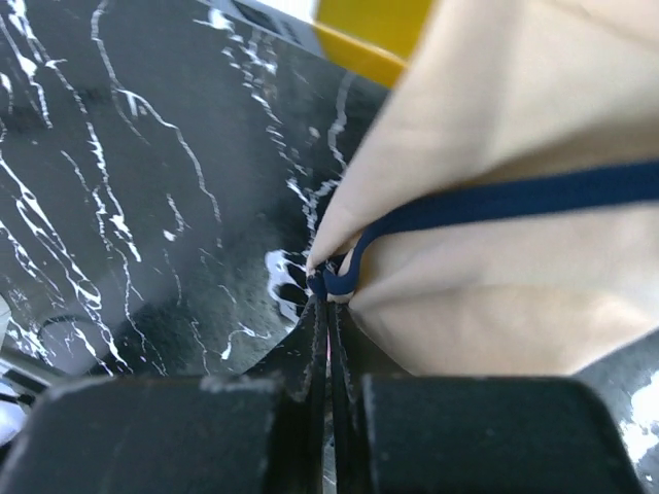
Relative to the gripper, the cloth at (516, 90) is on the right.
